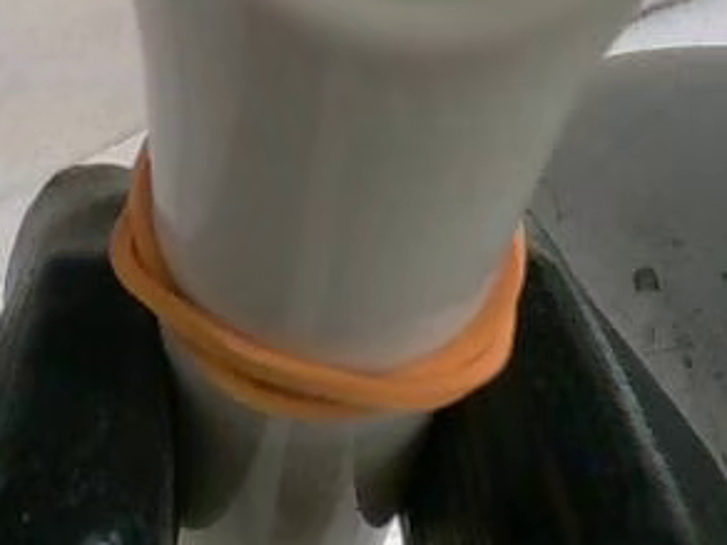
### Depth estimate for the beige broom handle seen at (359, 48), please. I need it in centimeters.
5.6 centimeters.

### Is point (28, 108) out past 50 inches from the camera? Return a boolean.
False

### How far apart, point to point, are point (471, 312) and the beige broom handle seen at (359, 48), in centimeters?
1.8 centimeters.

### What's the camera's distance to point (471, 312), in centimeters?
6.4 centimeters.

